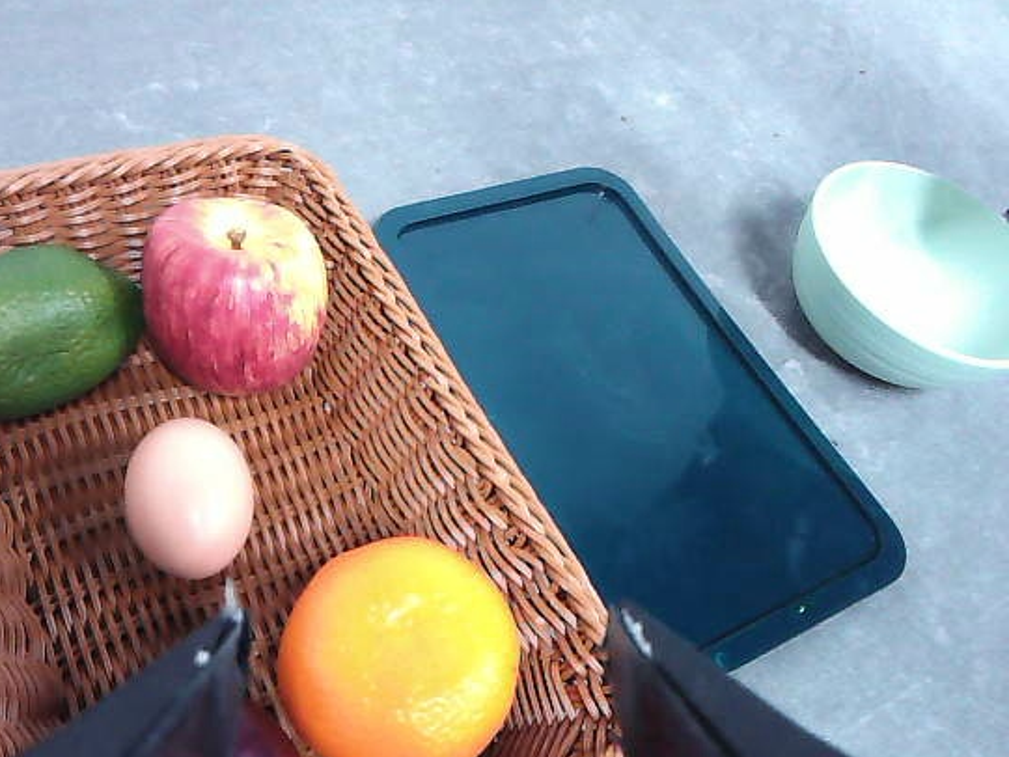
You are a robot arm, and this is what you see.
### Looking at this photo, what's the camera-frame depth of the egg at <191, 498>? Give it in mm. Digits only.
287

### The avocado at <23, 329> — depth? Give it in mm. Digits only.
295

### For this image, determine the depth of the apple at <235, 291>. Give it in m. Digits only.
0.302

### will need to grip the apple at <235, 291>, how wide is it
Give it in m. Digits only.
0.067

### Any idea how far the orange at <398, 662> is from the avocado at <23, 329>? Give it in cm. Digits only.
17.3

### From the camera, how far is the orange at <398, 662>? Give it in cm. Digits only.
25.2

